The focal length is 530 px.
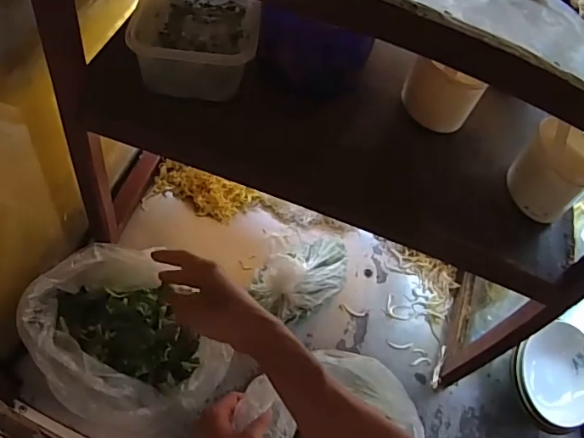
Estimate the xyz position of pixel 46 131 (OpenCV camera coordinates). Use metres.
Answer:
(-0.275, -0.102, 0.542)

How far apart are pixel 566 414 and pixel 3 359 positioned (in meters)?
0.77

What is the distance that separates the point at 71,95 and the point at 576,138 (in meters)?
0.51

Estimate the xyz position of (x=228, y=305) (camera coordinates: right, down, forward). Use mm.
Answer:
(-55, 75, 451)

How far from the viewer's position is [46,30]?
1.283ft

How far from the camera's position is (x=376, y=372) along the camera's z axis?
21.20 inches

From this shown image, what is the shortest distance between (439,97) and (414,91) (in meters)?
0.03

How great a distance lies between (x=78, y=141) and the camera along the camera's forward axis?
513 mm

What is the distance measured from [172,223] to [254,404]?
14.20 inches

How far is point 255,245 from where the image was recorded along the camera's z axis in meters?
0.76

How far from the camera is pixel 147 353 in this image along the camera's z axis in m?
0.57

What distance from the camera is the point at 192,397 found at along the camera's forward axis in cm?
53.8

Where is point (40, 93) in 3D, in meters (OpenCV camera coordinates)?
(-0.255, -0.134, 0.486)

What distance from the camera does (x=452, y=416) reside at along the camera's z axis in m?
0.68

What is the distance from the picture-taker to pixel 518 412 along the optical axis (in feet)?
2.31

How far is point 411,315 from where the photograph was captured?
0.76m
